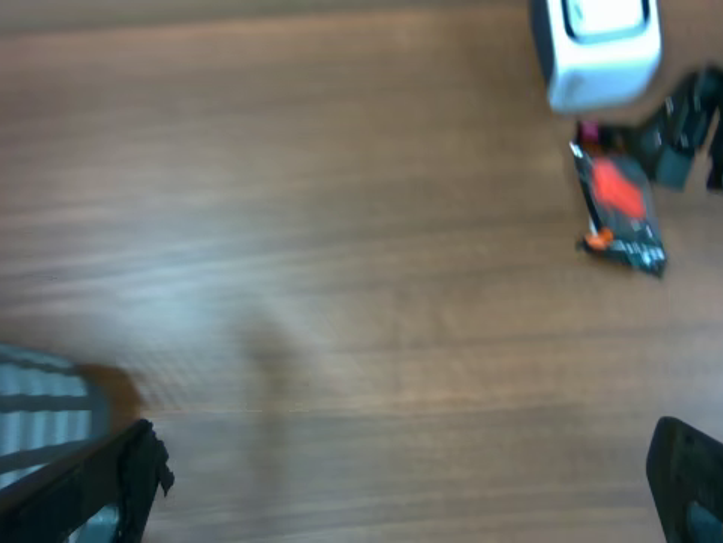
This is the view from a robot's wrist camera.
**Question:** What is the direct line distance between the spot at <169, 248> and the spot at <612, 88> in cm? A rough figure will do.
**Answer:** 42 centimeters.

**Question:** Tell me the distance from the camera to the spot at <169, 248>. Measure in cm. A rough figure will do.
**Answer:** 45 centimeters.

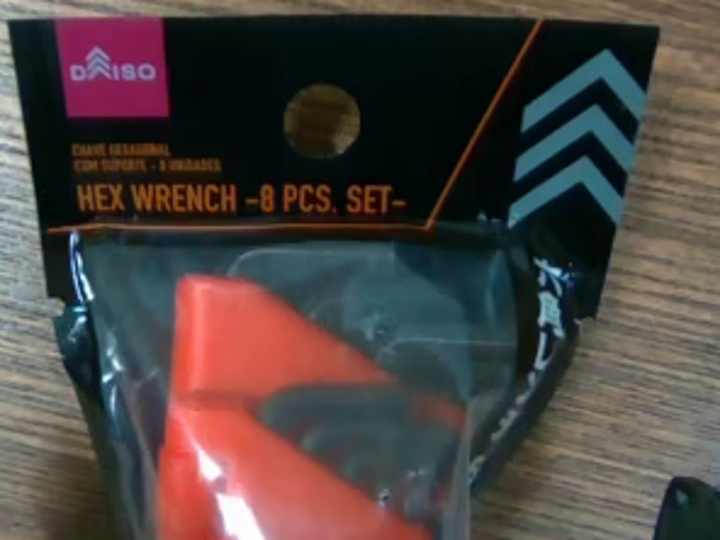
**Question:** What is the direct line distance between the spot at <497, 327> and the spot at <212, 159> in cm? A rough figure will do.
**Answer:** 4 centimeters.

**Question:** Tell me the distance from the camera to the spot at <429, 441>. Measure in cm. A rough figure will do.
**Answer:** 10 centimeters.

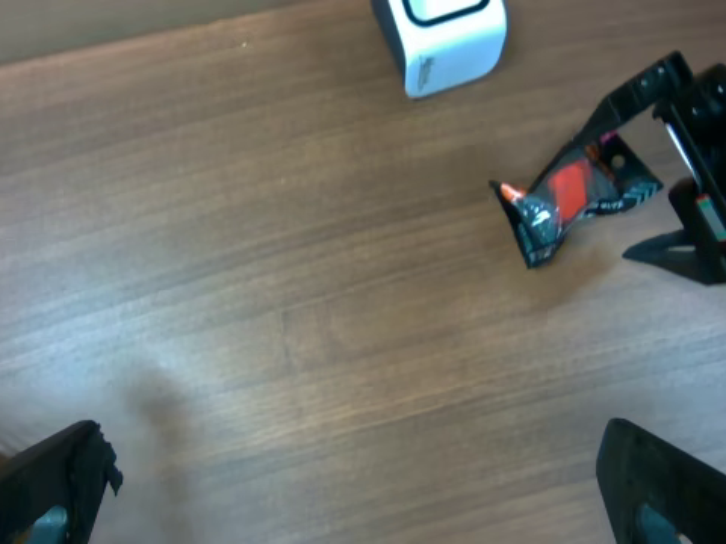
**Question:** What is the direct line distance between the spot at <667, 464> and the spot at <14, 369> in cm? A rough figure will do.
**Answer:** 45 centimeters.

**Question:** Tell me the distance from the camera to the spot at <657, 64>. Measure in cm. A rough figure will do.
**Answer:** 30 centimeters.

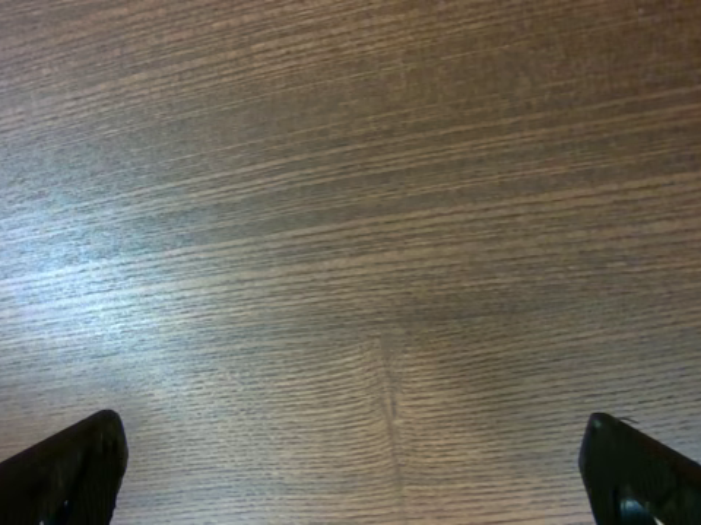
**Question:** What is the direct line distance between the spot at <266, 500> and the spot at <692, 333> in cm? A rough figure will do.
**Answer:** 17 centimeters.

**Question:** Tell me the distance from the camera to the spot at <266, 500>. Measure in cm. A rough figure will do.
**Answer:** 18 centimeters.

